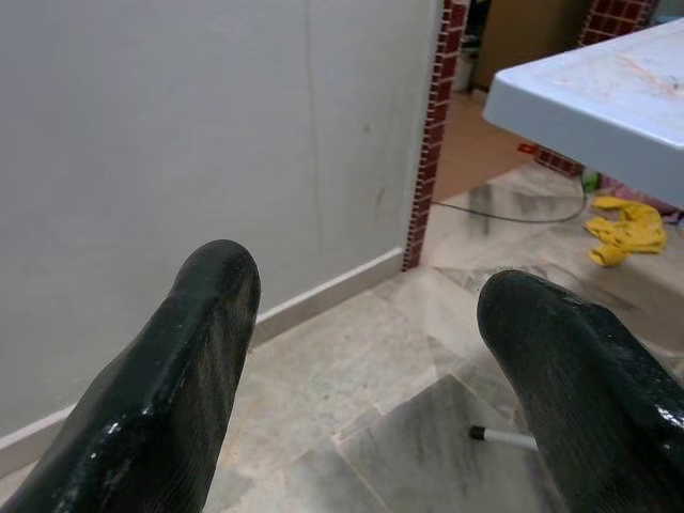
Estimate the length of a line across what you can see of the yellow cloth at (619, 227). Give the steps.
Actual size ≈ 23.6 cm
Endpoints: (591, 234), (660, 218)
Apparent size = √((660 - 591)² + (234 - 218)²) = 71 px
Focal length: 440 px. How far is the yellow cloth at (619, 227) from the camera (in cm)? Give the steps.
Distance = focal length × actual size / apparent size = 440 × 23.6 / 71 = 146.3 cm
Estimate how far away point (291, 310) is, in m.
1.08
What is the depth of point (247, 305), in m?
0.10
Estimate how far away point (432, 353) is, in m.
1.08
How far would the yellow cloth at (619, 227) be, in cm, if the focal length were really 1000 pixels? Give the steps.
Distance = focal length × actual size / apparent size = 1000 × 23.6 / 71 = 332.4 cm
